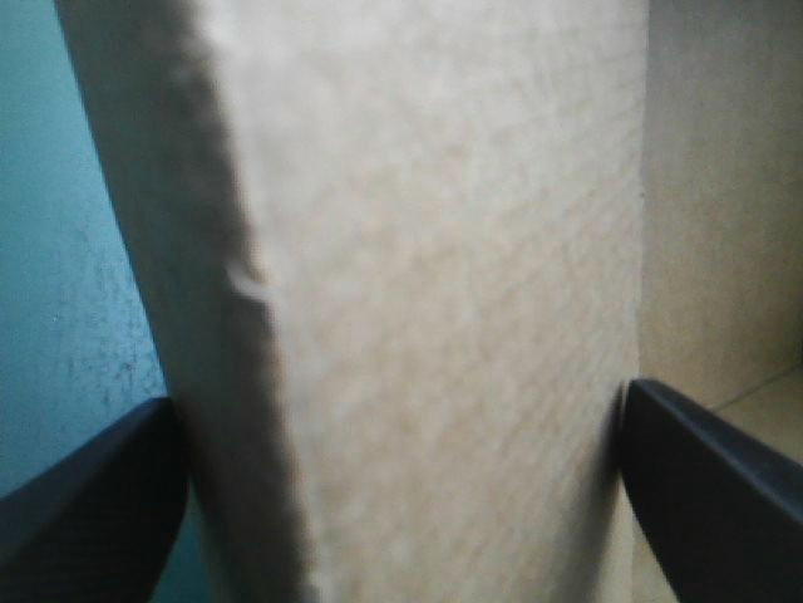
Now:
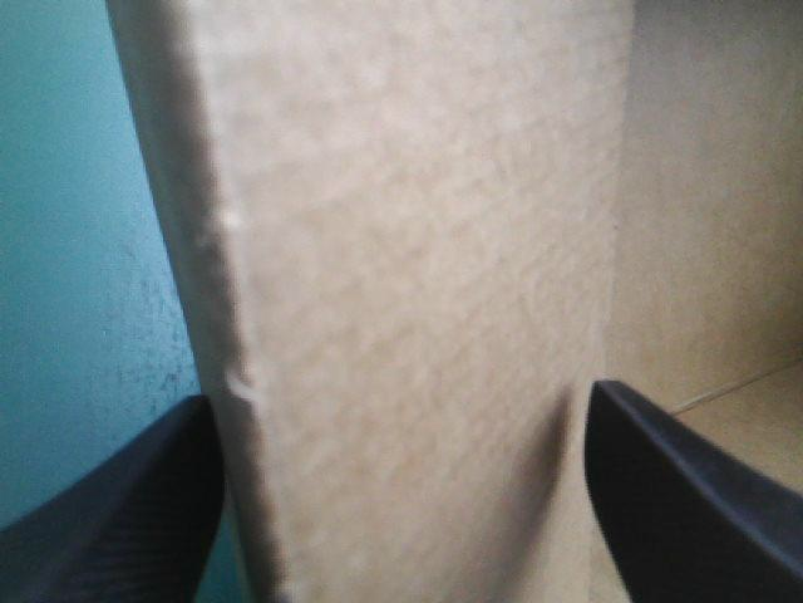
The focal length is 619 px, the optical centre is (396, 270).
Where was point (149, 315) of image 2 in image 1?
[104, 303]
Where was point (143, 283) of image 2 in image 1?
[98, 269]
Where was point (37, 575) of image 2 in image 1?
on the gripper
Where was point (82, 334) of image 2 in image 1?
[30, 321]
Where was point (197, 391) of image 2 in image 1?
[154, 381]
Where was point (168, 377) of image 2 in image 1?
[123, 366]
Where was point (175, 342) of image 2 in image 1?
[130, 330]
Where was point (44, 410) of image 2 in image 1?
out of view
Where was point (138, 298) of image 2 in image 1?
[92, 284]
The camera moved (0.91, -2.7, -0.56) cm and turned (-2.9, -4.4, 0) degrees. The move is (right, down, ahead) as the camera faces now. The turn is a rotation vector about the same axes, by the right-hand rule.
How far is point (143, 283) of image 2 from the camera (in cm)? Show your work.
Match in image 1: (98, 269)
Lens distortion: small
With the camera's turn undone = (98, 269) rotated by (2.9, 4.4, 0) degrees = (154, 238)
Shift in y = 238 - 283 = -45 px
Pixels from centre = 238 - 270 = -32 px
Depth = (focal length * move down - pixels from centre * move ahead) / shift = (619 * (-2.7) - (-32) * (-0.56)) / (-45) = (-1671.3 - 17.92) / (-45) = -1689.22 / (-45) = 37.5 cm
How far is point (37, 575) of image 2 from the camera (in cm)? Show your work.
Match in image 1: it moves with the camera, so can't triangulate
Depth: about 6.4 cm
